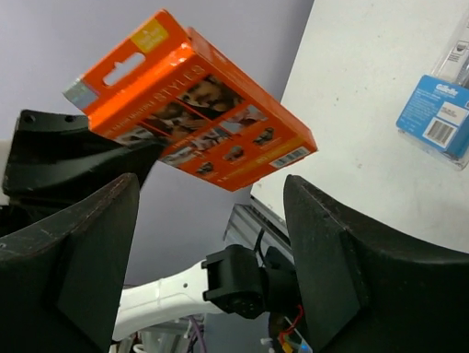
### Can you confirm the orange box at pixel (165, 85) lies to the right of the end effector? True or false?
False

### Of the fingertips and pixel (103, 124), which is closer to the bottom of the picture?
The fingertips

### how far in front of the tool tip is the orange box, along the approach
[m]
Approximately 0.08 metres

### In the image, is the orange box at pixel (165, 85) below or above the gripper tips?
Above

